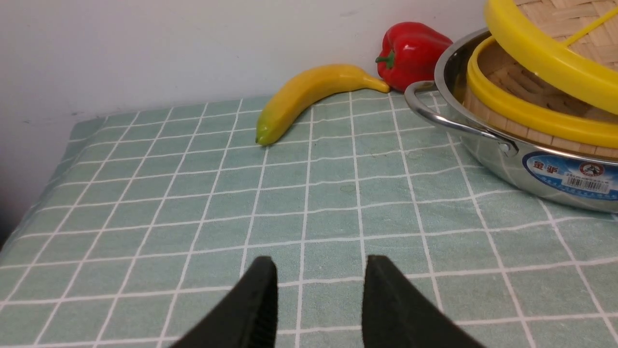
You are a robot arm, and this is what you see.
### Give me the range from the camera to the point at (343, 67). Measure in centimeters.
53 cm

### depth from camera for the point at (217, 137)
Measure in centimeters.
50 cm

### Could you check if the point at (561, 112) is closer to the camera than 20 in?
Yes

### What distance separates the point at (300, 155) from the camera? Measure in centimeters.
45 cm

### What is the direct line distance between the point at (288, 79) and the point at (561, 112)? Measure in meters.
0.34 m

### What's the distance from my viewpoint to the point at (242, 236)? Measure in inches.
14 in

